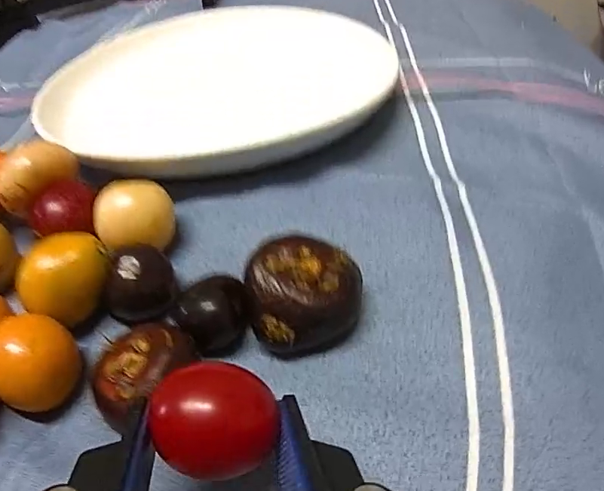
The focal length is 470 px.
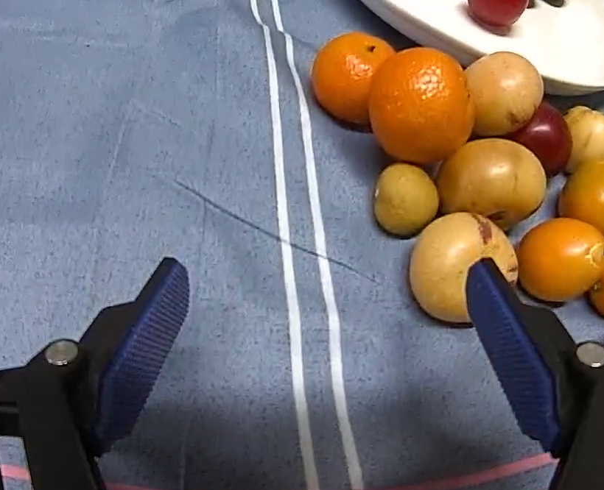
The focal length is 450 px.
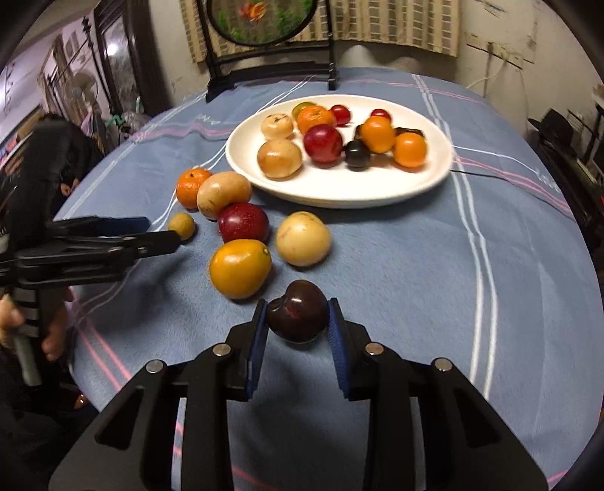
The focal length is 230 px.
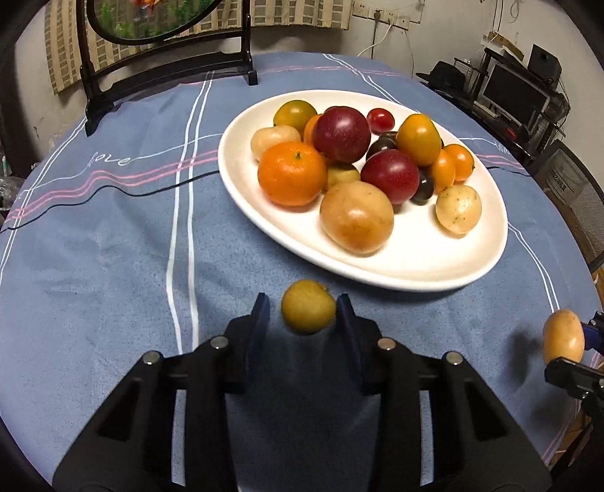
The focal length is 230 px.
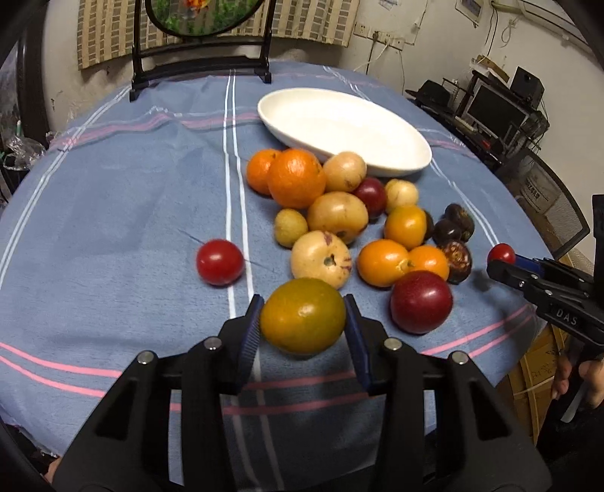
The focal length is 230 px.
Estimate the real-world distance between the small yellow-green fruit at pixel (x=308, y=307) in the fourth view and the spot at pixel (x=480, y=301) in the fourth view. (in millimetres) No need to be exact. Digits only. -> 126
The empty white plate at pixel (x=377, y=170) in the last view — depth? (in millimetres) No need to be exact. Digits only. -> 224
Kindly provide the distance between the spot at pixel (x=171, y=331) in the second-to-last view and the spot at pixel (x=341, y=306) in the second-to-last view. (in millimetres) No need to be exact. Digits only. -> 92
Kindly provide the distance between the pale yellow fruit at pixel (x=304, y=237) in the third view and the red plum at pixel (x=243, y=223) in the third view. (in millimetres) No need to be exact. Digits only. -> 46
